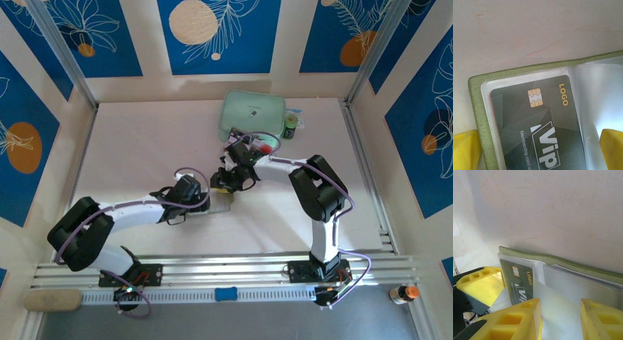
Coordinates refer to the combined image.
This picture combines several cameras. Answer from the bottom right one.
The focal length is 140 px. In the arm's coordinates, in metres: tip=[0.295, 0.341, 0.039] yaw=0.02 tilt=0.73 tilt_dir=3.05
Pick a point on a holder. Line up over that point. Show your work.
Holder: pixel (605, 274)
Going straight down, the gripper lands at: (578, 290)
Error right in the image ~ 0.017 m
Error up in the image ~ 0.021 m
Image right, in the arm's axes = (cos(yaw), sin(yaw)) = (cos(0.02), sin(0.02)) = (1.000, 0.020)
Image up, in the arm's axes = (-sin(yaw), cos(yaw)) = (-0.020, 1.000)
Move = error right * image right + error up * image up = 0.017 * (1.000, 0.020) + 0.021 * (-0.020, 1.000) = (0.017, 0.021) m
New position = tip + move = (0.295, 0.341) + (0.017, 0.021) = (0.312, 0.362) m
Length of the move = sqrt(0.017**2 + 0.021**2) = 0.027 m
Lined up before the move (within 0.02 m)? 0.027 >= 0.02, so no
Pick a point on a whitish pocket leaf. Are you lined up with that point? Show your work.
Whitish pocket leaf: pixel (559, 311)
Going straight down, the gripper lands at: (578, 290)
Error right in the image ~ -0.019 m
Error up in the image ~ -0.033 m
Image right, in the arm's axes = (cos(yaw), sin(yaw)) = (cos(0.02), sin(0.02)) = (1.000, 0.020)
Image up, in the arm's axes = (-sin(yaw), cos(yaw)) = (-0.020, 1.000)
Move = error right * image right + error up * image up = -0.019 * (1.000, 0.020) + (-0.033) * (-0.020, 1.000) = (-0.018, -0.033) m
New position = tip + move = (0.295, 0.341) + (-0.018, -0.033) = (0.277, 0.308) m
Length of the move = sqrt((-0.018)**2 + (-0.033)**2) = 0.038 m
Lined up (within 0.02 m)? 0.038 >= 0.02, so no
